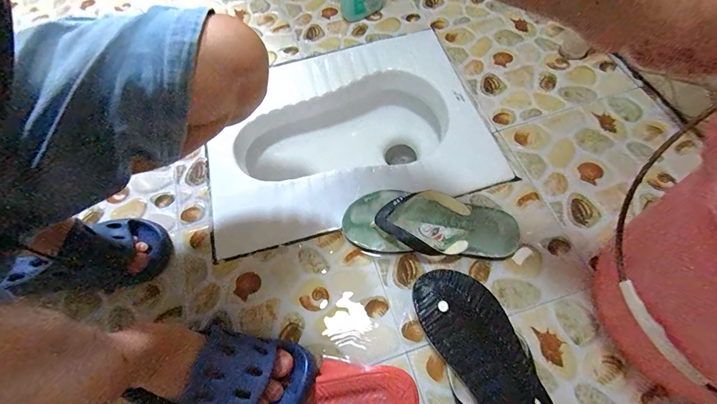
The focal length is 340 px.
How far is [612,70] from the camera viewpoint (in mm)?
671

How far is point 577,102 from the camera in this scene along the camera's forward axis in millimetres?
647

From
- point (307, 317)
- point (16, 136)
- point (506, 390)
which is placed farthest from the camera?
point (307, 317)

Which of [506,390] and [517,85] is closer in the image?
[506,390]

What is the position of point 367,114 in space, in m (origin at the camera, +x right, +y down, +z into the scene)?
(0.021, -0.210, 0.804)

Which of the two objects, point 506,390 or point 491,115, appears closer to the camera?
point 506,390

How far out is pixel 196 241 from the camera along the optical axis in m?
0.566

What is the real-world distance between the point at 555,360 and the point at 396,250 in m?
0.260

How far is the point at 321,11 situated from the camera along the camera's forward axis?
832 millimetres

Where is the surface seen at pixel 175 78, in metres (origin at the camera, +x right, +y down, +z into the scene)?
(-0.198, -0.134, 0.364)

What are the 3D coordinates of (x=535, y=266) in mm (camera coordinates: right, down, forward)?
(269, 98, 509)

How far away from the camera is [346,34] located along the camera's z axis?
0.779 m

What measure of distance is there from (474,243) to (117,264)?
54.2 centimetres

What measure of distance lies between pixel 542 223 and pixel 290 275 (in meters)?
0.412

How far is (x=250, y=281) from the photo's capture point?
0.526 metres

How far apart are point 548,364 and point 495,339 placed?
0.091 m

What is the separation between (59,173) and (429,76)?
0.620 m

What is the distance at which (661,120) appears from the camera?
1.997 feet

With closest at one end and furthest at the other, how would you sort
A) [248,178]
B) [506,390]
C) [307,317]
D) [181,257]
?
[506,390] → [307,317] → [181,257] → [248,178]

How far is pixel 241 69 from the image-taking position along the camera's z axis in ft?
1.325

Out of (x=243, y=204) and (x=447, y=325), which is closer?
(x=447, y=325)

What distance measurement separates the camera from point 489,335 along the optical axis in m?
0.435

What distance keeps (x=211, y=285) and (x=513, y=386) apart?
1.461 ft
